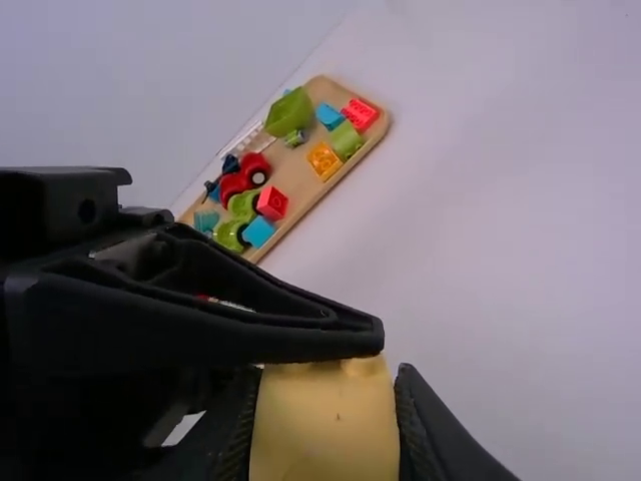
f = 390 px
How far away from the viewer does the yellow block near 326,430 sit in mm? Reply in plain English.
It's roughly 82mm from the lens.
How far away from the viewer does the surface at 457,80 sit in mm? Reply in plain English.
It's roughly 429mm from the lens.
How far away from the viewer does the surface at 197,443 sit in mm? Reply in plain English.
It's roughly 61mm from the lens.
